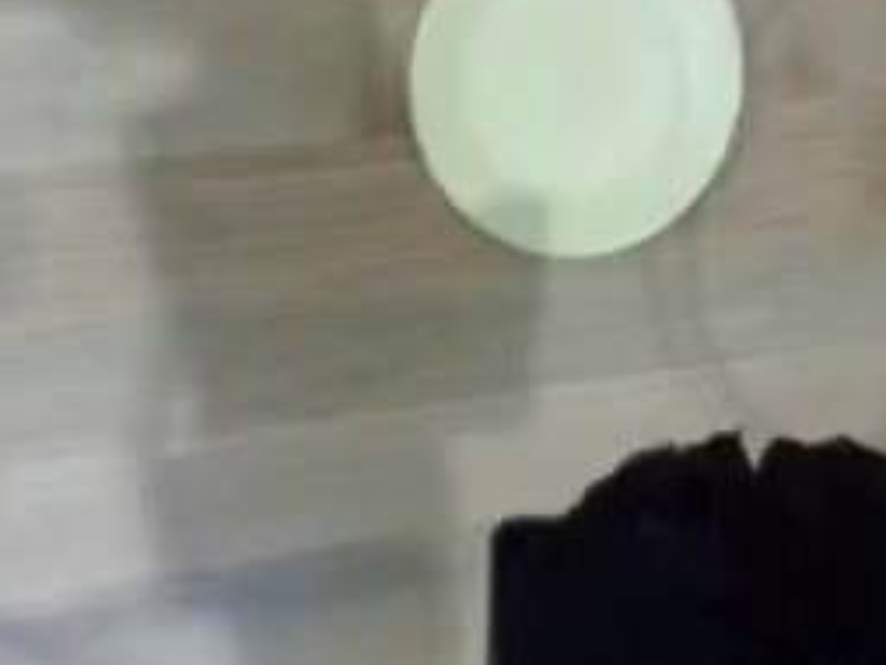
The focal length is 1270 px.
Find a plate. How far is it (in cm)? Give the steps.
Pixel: (576, 75)
Endpoints: (407, 77), (744, 77)
Apparent span = 744 − 407 = 337 px
Physical span ≈ 11.6 cm
Distance = focal length × physical span / apparent span = 1270 × 11.6 / 337 = 43.7 cm
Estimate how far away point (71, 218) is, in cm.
39.6
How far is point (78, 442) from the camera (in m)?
0.411
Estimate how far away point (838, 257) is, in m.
0.465
